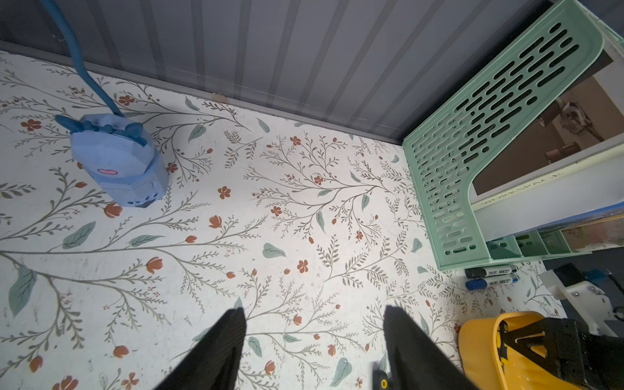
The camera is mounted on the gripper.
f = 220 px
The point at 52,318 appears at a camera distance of 19 cm.
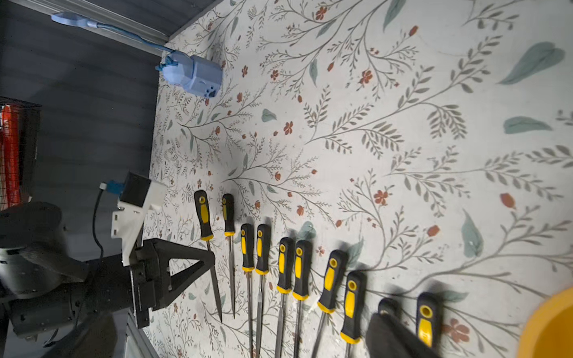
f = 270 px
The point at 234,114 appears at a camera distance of 45 cm.
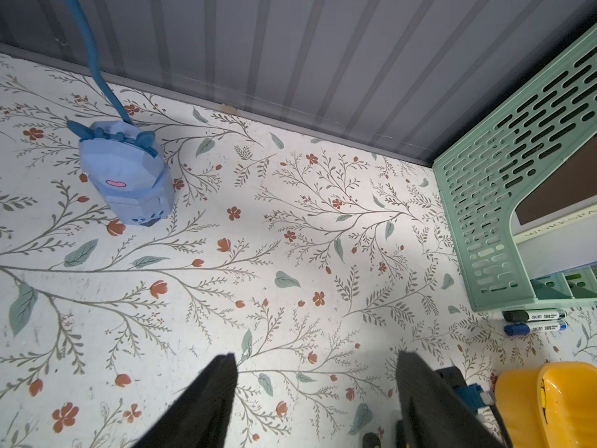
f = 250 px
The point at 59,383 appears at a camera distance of 21 cm.
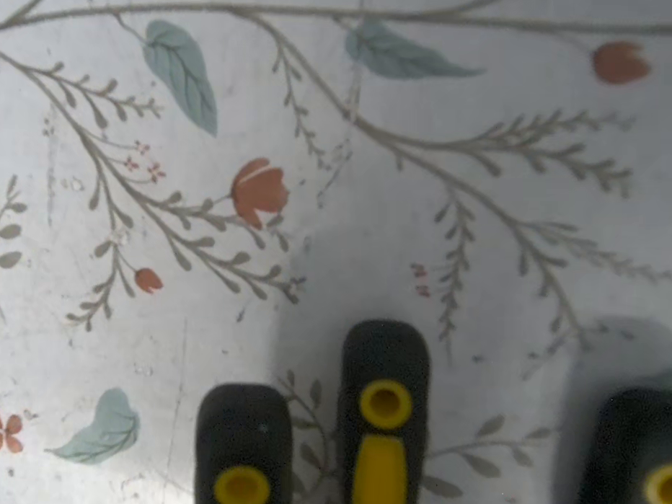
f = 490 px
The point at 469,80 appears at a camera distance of 9 cm.
